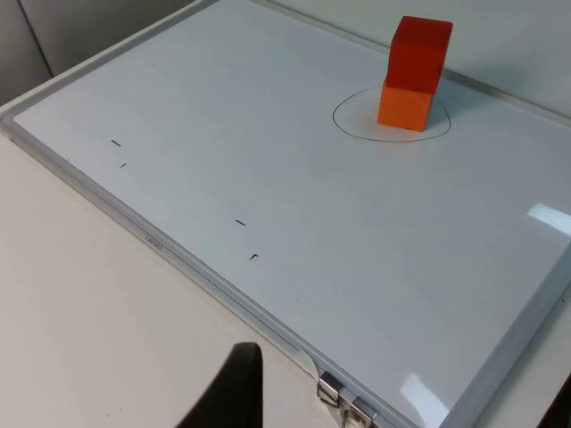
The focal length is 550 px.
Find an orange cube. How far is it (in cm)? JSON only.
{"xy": [403, 109], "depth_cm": 56.2}
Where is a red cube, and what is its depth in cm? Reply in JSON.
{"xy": [419, 46], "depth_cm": 50.7}
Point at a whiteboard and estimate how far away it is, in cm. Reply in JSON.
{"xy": [399, 256], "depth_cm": 47.5}
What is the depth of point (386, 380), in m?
0.403
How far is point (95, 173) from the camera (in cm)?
56.9
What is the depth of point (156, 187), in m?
0.549
